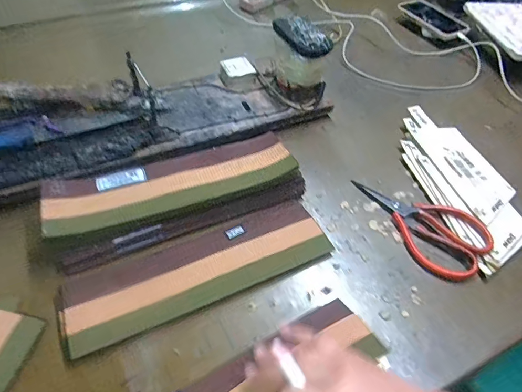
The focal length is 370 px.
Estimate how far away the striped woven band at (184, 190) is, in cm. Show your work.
Opposite edges: (39, 213), (294, 157)
True span ≈ 31.1 cm
Apparent span = √((294 − 39)² + (213 − 157)²) = 261 px
Depth = focal length × true span ÷ apparent span = 370 × 31.1 ÷ 261 = 44.1 cm
